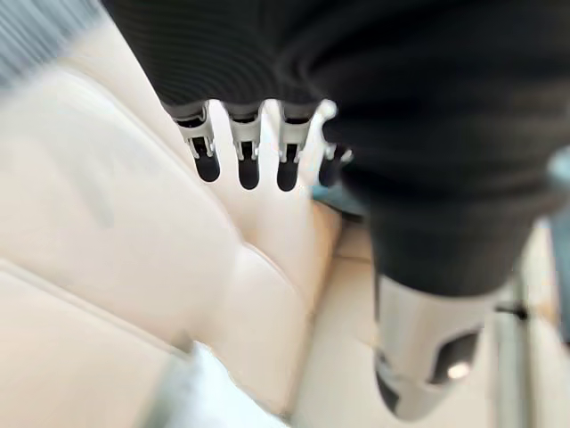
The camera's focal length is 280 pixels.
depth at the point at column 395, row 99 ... 47 mm.
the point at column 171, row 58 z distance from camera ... 69 mm.
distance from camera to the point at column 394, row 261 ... 62 mm.
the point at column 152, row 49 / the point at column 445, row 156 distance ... 69 mm.
